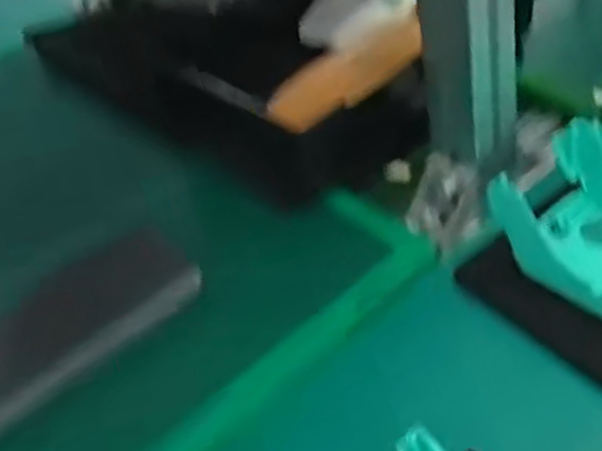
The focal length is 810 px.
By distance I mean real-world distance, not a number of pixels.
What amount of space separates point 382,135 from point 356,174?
0.124 feet

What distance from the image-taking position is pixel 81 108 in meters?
0.716

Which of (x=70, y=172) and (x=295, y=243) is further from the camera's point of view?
(x=70, y=172)

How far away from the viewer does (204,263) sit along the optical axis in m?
0.512

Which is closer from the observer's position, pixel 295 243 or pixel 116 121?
pixel 295 243

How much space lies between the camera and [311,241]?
1.651ft

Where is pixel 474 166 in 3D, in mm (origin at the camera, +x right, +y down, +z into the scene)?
(107, -36, 491)

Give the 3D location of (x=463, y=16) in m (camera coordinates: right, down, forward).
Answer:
(0.087, -0.113, 0.424)

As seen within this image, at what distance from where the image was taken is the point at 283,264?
1.632ft

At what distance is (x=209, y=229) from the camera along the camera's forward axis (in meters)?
0.543

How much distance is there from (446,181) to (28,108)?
0.415 meters

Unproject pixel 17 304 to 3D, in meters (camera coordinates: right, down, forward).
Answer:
(-0.192, 0.053, 0.617)

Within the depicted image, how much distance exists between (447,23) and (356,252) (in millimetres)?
147

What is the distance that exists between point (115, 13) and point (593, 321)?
20.10 inches

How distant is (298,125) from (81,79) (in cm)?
31.9

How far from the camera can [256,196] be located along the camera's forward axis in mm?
552

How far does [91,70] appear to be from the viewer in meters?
0.732

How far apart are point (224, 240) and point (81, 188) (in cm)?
18.2

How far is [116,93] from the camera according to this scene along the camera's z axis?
0.700m

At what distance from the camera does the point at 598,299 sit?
423mm
